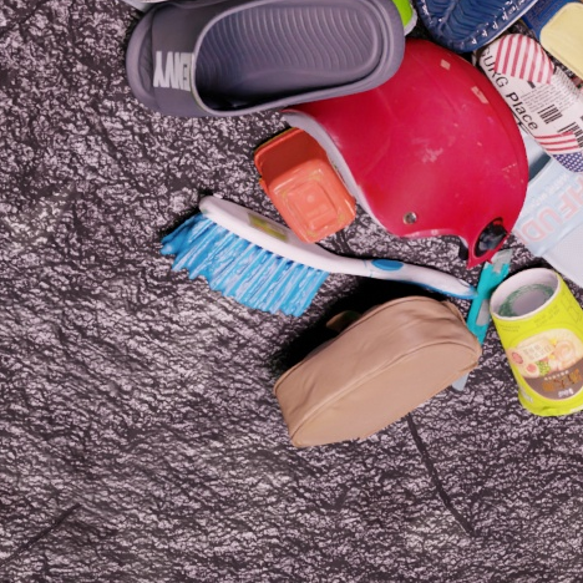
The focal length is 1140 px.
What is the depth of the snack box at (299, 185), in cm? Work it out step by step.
Opposite edges: (274, 136), (334, 233)
True span parallel to the image plane ~ 10.6 cm
Span in pixels = sqrt((334 - 274)**2 + (233 - 136)**2) = 114 px
Depth = focal length * true span / span in pixels = 1140 * 10.6 / 114 = 106.0 cm
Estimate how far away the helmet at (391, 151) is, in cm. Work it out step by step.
Opposite edges: (328, 99), (477, 265)
True span parallel to the image plane ~ 19.5 cm
Span in pixels = sqrt((477 - 328)**2 + (265 - 99)**2) = 223 px
Depth = focal length * true span / span in pixels = 1140 * 19.5 / 223 = 99.7 cm
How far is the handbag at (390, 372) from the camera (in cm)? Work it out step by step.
Opposite edges: (285, 426), (460, 313)
True span parallel to the image plane ~ 20.8 cm
Span in pixels = sqrt((460 - 285)**2 + (426 - 313)**2) = 208 px
Depth = focal length * true span / span in pixels = 1140 * 20.8 / 208 = 114.0 cm
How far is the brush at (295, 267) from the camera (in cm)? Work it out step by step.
Opposite edges: (198, 207), (471, 297)
True span parallel to the image plane ~ 28.3 cm
Span in pixels = sqrt((471 - 198)**2 + (297 - 207)**2) = 287 px
Depth = focal length * true span / span in pixels = 1140 * 28.3 / 287 = 112.4 cm
